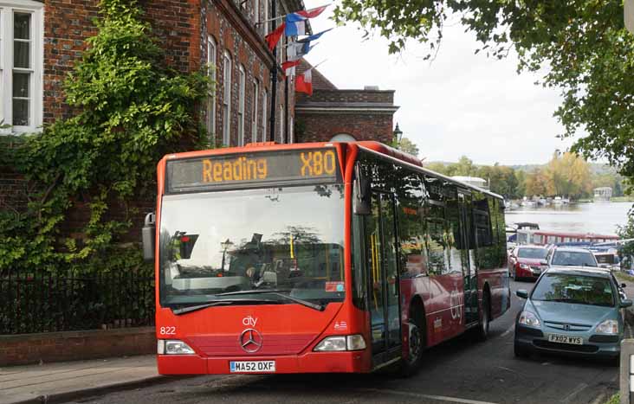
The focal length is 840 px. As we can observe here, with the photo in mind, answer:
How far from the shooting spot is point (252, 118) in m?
25.6

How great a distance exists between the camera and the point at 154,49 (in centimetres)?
1598

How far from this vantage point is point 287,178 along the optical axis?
9.62 meters

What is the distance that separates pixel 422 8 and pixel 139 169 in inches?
234

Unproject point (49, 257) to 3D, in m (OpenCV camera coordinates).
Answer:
(-4.76, 0.99, 15.02)

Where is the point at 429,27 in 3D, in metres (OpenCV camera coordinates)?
(1.96, -3.05, 14.69)

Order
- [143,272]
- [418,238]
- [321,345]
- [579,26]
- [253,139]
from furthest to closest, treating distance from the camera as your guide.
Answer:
[253,139] > [579,26] > [143,272] > [418,238] > [321,345]

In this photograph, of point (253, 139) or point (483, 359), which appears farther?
point (253, 139)

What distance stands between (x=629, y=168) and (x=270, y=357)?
64.5 feet

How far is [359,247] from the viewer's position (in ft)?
30.6

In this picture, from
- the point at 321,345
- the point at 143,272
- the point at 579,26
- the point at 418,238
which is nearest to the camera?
the point at 321,345

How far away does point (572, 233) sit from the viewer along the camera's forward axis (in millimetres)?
77250

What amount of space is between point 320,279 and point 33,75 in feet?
29.2

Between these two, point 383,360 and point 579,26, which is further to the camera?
point 579,26

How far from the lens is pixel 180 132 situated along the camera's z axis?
622 inches

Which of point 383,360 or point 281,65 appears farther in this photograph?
point 281,65

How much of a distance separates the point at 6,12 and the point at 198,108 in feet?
12.7

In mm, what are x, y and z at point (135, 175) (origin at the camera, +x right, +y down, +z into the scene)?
(-3345, -495, 15531)

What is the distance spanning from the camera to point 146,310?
14375 millimetres

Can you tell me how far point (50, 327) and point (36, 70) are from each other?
204 inches

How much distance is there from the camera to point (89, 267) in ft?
49.6

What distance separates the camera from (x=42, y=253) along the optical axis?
1496 cm

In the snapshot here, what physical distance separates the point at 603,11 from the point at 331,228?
822cm
